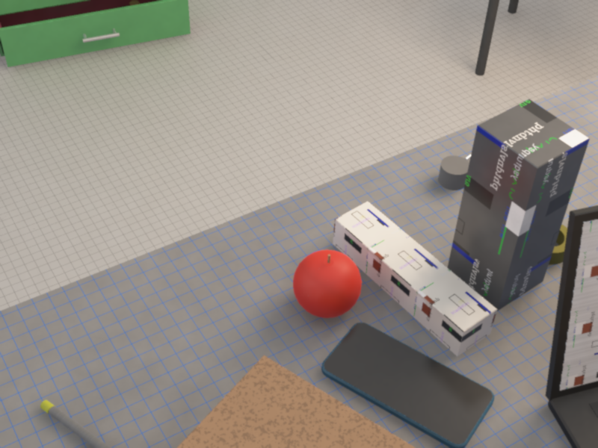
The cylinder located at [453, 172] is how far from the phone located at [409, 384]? 29.6 centimetres
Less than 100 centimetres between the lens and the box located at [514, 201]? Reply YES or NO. YES
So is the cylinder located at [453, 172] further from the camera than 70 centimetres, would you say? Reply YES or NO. YES
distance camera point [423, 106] 248.4 centimetres
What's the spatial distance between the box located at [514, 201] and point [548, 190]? 3.2 centimetres
